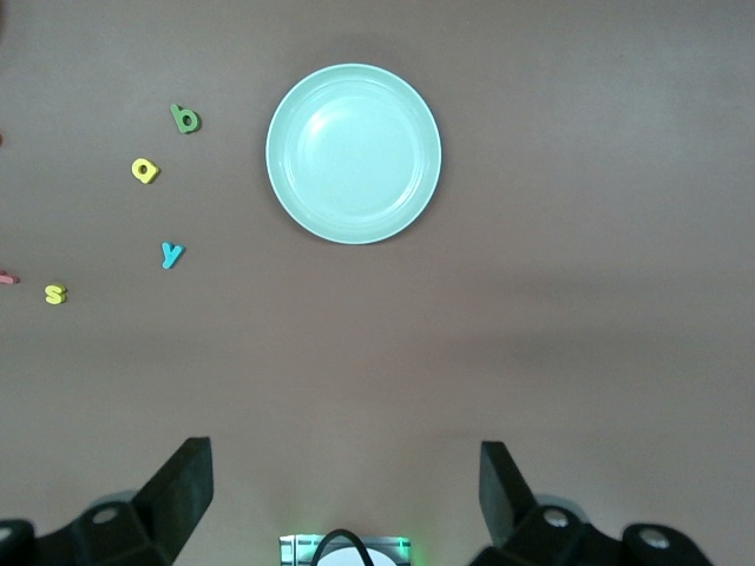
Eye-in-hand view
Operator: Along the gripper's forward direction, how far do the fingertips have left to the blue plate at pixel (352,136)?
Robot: 390 mm.
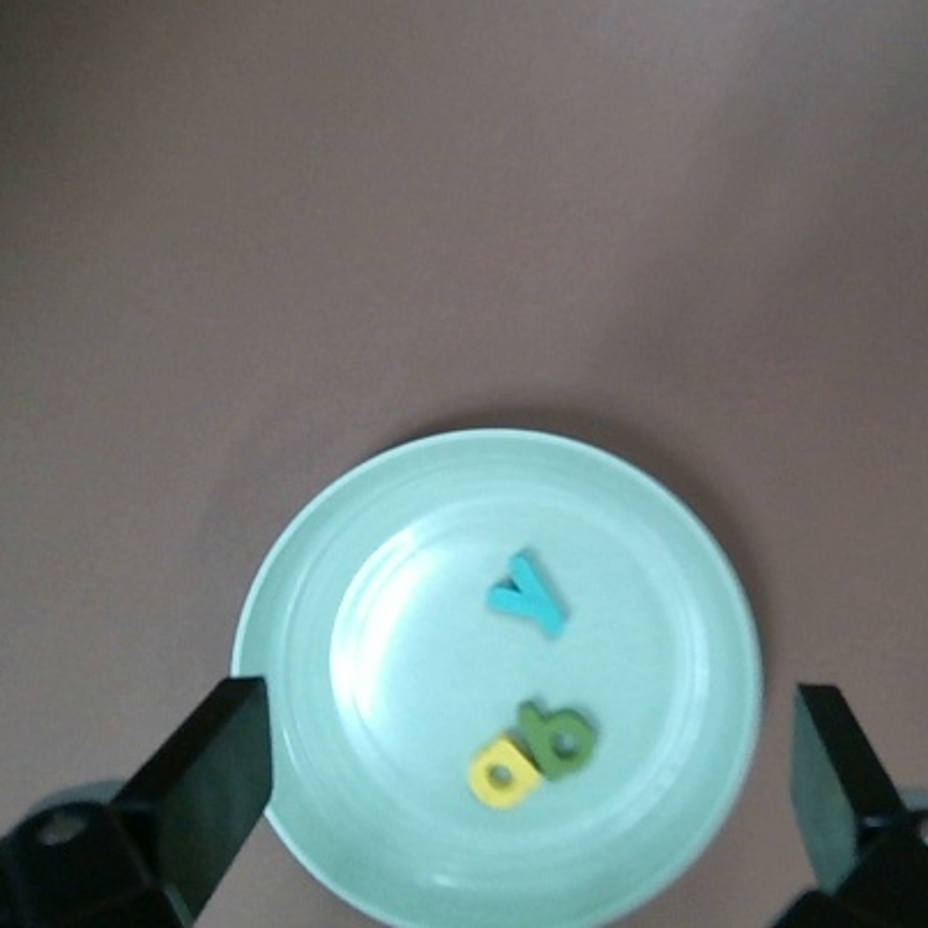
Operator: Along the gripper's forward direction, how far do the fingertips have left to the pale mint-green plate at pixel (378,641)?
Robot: 182 mm.
